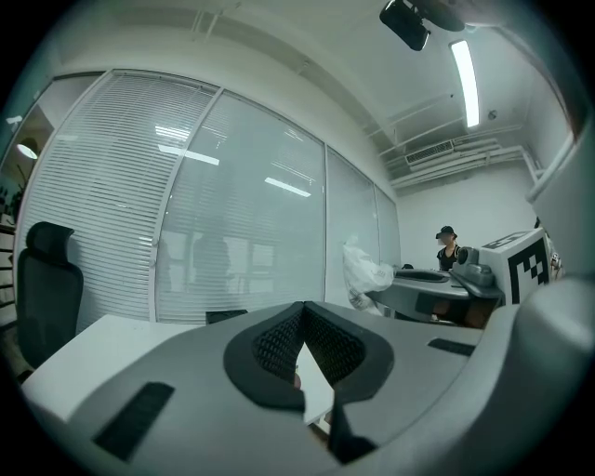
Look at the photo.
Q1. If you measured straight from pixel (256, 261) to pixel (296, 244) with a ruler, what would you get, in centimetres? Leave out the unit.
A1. 29.8

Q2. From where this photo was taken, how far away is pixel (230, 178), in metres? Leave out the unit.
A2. 0.725

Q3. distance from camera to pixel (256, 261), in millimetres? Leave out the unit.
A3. 769

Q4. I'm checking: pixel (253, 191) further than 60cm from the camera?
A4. Yes

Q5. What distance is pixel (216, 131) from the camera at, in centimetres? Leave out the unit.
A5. 68.0

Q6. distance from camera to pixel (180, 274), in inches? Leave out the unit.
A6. 20.9

